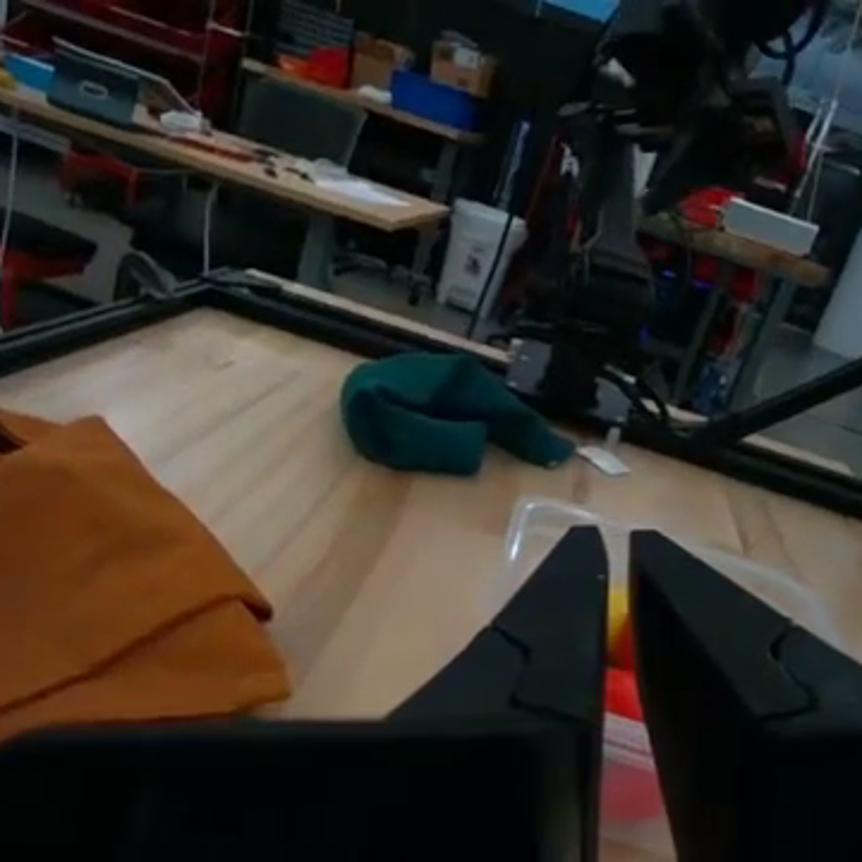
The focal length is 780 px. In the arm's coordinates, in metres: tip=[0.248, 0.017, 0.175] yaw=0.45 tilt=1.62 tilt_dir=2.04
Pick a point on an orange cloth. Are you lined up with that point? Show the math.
Orange cloth: pixel (61, 609)
Where the gripper would land if lowered vertically: below the picture
Error right in the picture ~ -0.160 m
Error up in the picture ~ 0.174 m
Picture right, in the arm's axes = (cos(yaw), sin(yaw)) = (cos(0.45), sin(0.45)) = (0.900, 0.435)
Picture up, in the arm's axes = (-sin(yaw), cos(yaw)) = (-0.435, 0.900)
Move = error right * picture right + error up * picture up = -0.160 * (0.900, 0.435) + 0.174 * (-0.435, 0.900) = (-0.220, 0.087) m
Goal = tip + move = (0.248, 0.017) + (-0.220, 0.087) = (0.028, 0.104) m
Distance to move = sqrt((-0.220)**2 + 0.087**2) = 0.237 m
Lined up (within 0.02 m)? 0.237 >= 0.02, so no
